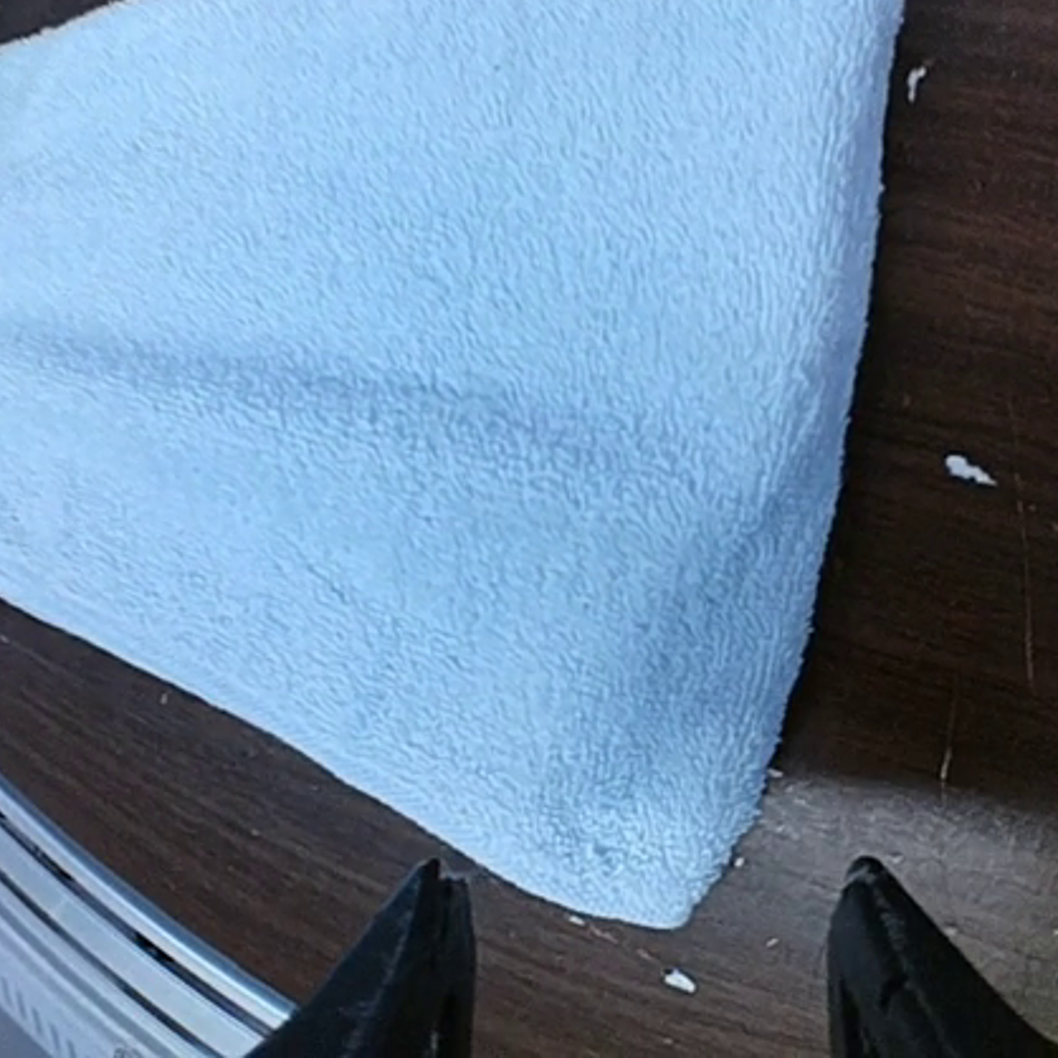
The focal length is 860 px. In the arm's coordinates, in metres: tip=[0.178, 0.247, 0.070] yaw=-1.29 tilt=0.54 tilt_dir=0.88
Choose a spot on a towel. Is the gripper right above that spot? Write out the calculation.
Towel: pixel (358, 335)
Where the gripper would land: (731, 785)
Gap right in the picture: about -0.069 m
Gap up in the picture: about 0.078 m
Picture right, in the arm's axes = (cos(yaw), sin(yaw)) = (cos(-1.29), sin(-1.29)) = (0.277, -0.961)
Picture up, in the arm's axes = (-sin(yaw), cos(yaw)) = (0.961, 0.277)
Move = gap right * picture right + gap up * picture up = -0.069 * (0.277, -0.961) + 0.078 * (0.961, 0.277) = (0.056, 0.088) m
Target = tip + move = (0.178, 0.247) + (0.056, 0.088) = (0.234, 0.335) m
Distance to move = sqrt(0.056^2 + 0.088^2) = 0.104 m
Lined up (within 0.02 m)? 0.104 >= 0.02, so no
